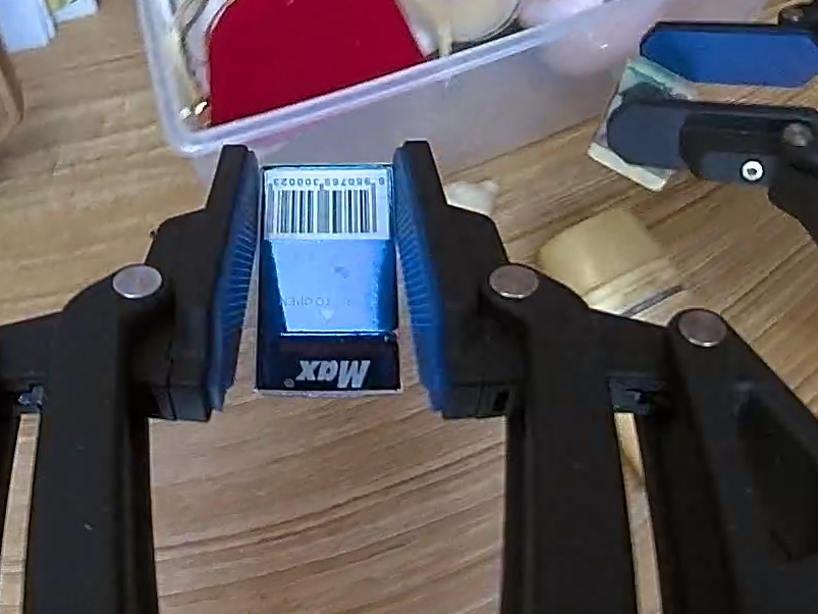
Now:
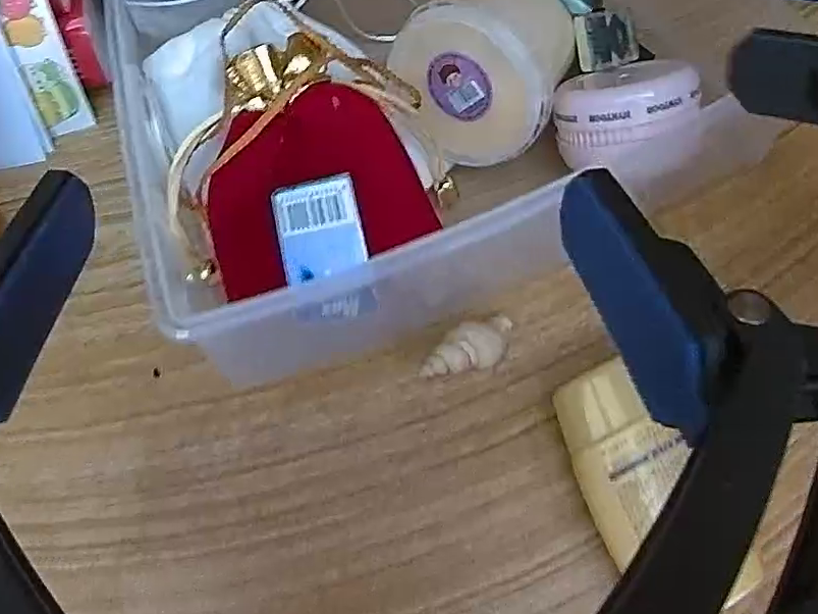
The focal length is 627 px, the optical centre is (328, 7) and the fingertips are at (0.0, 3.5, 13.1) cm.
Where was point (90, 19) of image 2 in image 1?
out of view
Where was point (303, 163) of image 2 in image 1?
[302, 16]
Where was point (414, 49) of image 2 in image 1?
out of view
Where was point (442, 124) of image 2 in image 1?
[429, 1]
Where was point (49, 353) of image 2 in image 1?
[47, 218]
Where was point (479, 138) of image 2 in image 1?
[463, 13]
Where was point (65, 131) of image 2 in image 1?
[68, 16]
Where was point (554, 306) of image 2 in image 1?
[540, 174]
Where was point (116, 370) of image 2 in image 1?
[112, 234]
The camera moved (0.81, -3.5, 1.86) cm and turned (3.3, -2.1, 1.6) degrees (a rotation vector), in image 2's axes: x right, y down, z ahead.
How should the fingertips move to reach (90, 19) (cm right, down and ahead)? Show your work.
In image 1: out of view, so can't triangulate
Estimated depth ~ 27.5 cm
Right of the camera ~ -11.0 cm
Down from the camera ~ 0.6 cm
Offset = (right, down, depth) - fingertips = (-11.0, 0.6, 27.5) - (0.0, 3.5, 13.1) = (-11.0, -2.9, 14.4) cm
Is that point where the fingertips would close? no
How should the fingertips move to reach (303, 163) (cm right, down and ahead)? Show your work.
In image 1: (302, 16)
Lens distortion: small
Without the rotation = (302, 16) rotated by (-3.3, 2.1, -1.6) degrees = (326, 53)
Parallax in y = 53 - 163 = -110 px
Pixels from centre = 53 - 7 = 46 px
Depth = (focal length * move down - pixels from centre * move ahead) / parallax = (627 * (-3.5) - 46 * 1.86) / (-110) = (-2194.5 - 85.56) / (-110) = -2280.06 / (-110) = 20.7 cm
Right of the camera ~ -0.9 cm
Down from the camera ~ 5.3 cm
Offset = (right, down, depth) - fingertips = (-0.9, 5.3, 20.7) - (0.0, 3.5, 13.1) = (-0.9, 1.8, 7.6) cm
Is that point where the fingertips would close? no
